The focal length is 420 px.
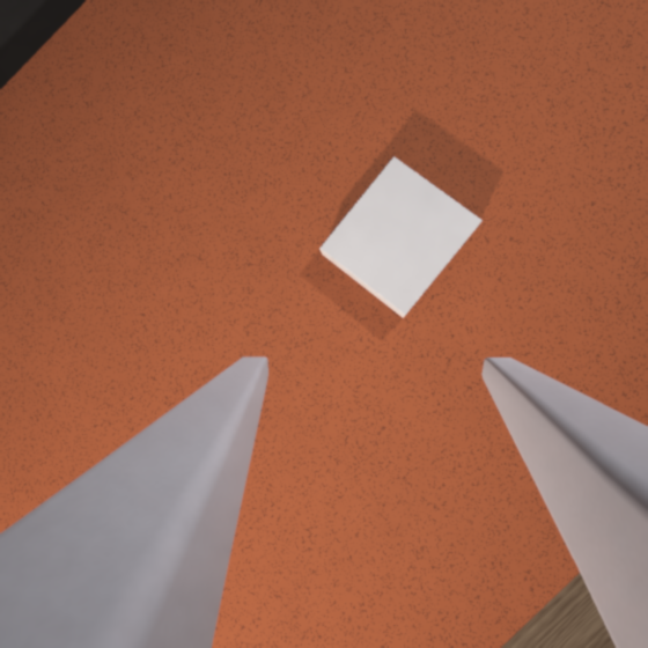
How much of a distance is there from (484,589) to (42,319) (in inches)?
17.10

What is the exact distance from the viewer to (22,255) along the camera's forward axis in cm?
38.8

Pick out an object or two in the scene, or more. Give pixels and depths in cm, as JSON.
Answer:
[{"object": "box", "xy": [399, 236], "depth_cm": 32.9}]

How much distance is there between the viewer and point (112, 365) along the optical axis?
37.0 centimetres

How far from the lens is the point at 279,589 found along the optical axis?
0.339 m

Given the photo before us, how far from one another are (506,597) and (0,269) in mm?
513

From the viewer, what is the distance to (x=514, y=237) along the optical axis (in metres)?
0.340

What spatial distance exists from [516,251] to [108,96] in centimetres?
39.0

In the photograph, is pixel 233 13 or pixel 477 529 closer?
pixel 477 529

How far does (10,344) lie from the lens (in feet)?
1.255

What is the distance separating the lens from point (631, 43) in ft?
1.121

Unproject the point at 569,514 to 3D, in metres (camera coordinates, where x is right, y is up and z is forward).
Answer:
(0.035, -0.027, 0.060)

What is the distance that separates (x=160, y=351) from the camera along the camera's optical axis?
1.201ft

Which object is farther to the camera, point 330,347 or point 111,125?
point 111,125

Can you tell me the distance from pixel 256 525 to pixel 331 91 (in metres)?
0.373

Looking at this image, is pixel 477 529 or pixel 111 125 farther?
pixel 111 125

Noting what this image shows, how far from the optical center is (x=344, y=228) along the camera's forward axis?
33.4 centimetres

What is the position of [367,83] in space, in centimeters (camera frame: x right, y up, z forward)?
(3.7, 20.7, 36.4)
